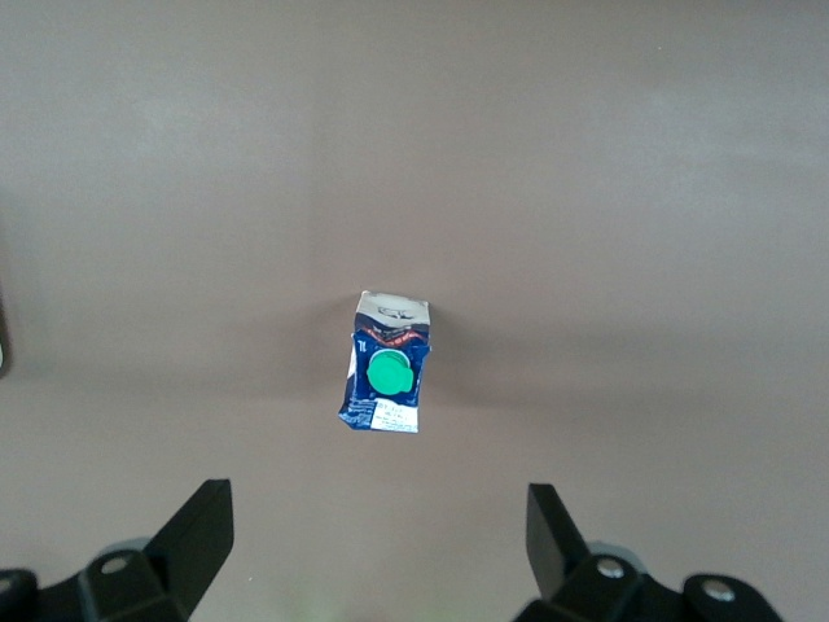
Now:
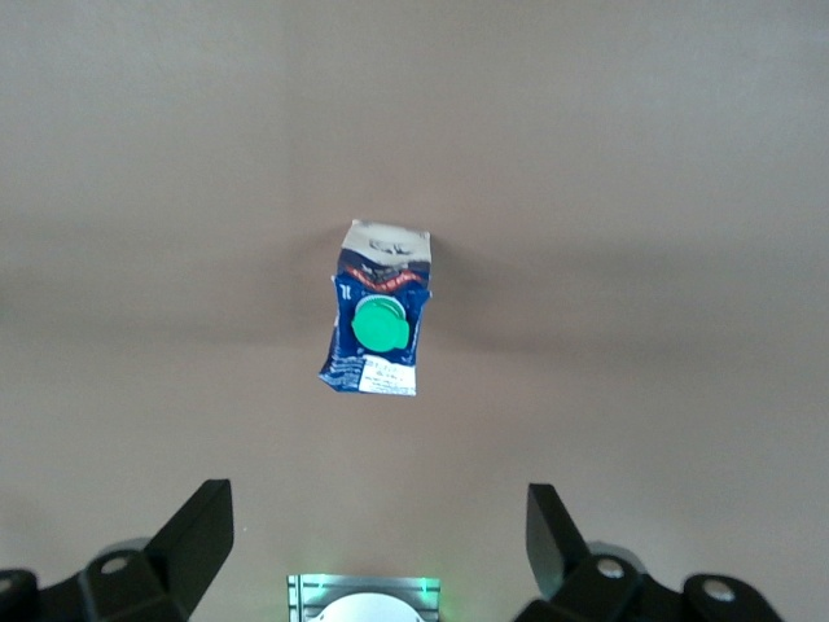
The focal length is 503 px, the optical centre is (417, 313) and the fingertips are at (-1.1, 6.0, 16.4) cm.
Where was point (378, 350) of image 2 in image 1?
[387, 394]
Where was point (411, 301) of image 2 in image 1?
[414, 354]
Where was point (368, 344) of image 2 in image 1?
[379, 388]
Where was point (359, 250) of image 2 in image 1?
[370, 314]
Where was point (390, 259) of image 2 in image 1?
[395, 322]
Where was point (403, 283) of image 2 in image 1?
[408, 339]
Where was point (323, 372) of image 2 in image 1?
[341, 412]
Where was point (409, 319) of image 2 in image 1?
[413, 368]
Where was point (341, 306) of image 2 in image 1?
[358, 357]
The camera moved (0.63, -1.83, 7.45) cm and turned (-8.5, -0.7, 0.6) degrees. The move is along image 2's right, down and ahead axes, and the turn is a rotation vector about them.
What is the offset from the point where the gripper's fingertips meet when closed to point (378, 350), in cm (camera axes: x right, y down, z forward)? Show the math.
Same point in image 1: (387, 394)
Lens distortion: small
Corrected for the turn = (387, 394) rotated by (8.5, 0.7, -0.6) degrees = (394, 319)
Shift in y = 319 - 350 = -31 px
Pixels from centre = 319 - 313 = 6 px
Depth = (focal length * move down - pixels from centre * move ahead) / shift = (503 * (-1.83) - 6 * 7.45) / (-31) = (-920.49 - 44.7) / (-31) = -965.19 / (-31) = 31.1 cm
Right of the camera = (x - centre x) * depth / focal length = (378 - 417) * 31.1 / 503 = -2.4 cm
Down from the camera = (y - centre y) * depth / focal length = (350 - 313) * 31.1 / 503 = 2.3 cm
From the fingertips = (right, down, depth) - fingertips = (-2.4, 2.3, 31.1) - (-1.1, 6.0, 16.4) = (-1.3, -3.7, 14.7) cm
Between the fingers? no
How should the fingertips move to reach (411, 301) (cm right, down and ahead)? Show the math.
Same point in image 1: (414, 354)
Lens distortion: small
Corrected for the turn = (414, 354) rotated by (8.5, 0.7, -0.6) degrees = (420, 279)
Shift in y = 279 - 301 = -22 px
Pixels from centre = 279 - 313 = -34 px
Depth = (focal length * move down - pixels from centre * move ahead) / shift = (503 * (-1.83) - (-34) * 7.45) / (-22) = (-920.49 - (-253.3)) / (-22) = -667.19 / (-22) = 30.3 cm
Right of the camera = (x - centre x) * depth / focal length = (411 - 417) * 30.3 / 503 = -0.4 cm
Down from the camera = (y - centre y) * depth / focal length = (301 - 313) * 30.3 / 503 = -0.7 cm
From the fingertips = (right, down, depth) - fingertips = (-0.4, -0.7, 30.3) - (-1.1, 6.0, 16.4) = (0.7, -6.7, 13.9) cm
Between the fingers? no
